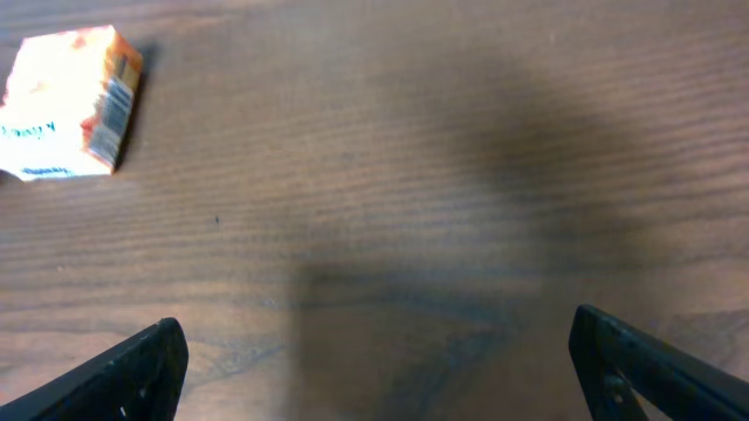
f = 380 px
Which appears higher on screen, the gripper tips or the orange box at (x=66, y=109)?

the orange box at (x=66, y=109)

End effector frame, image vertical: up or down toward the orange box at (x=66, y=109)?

up

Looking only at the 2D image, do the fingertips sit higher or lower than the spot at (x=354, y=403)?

higher

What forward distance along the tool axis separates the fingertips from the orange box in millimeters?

98

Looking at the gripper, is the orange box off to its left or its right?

left

